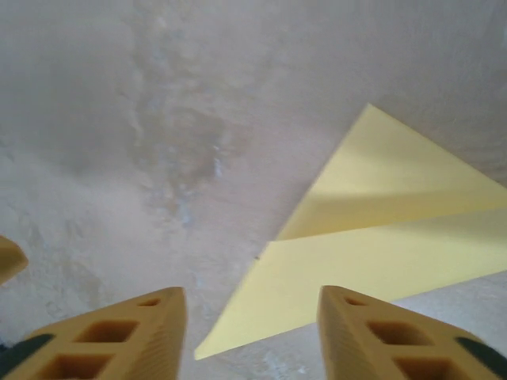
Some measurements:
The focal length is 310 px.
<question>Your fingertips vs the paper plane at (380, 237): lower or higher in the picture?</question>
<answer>lower</answer>
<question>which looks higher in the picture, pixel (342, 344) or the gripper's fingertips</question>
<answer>the gripper's fingertips</answer>
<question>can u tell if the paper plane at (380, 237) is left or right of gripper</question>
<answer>right</answer>
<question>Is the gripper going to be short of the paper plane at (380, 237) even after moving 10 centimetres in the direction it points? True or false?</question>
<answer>false</answer>
